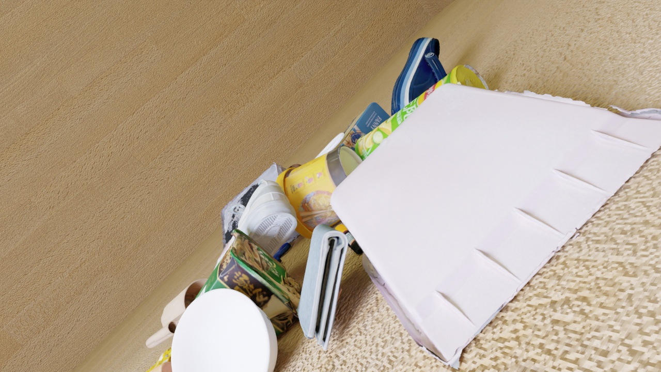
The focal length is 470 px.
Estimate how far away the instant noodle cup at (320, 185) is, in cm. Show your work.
Endpoints: (285, 194), (362, 160)
True size ~ 12.8 cm
Apparent size = sqrt((362 - 285)**2 + (194 - 160)**2) = 84 px
Distance = focal length * true size / apparent size = 470 * 12.8 / 84 = 71.6 cm
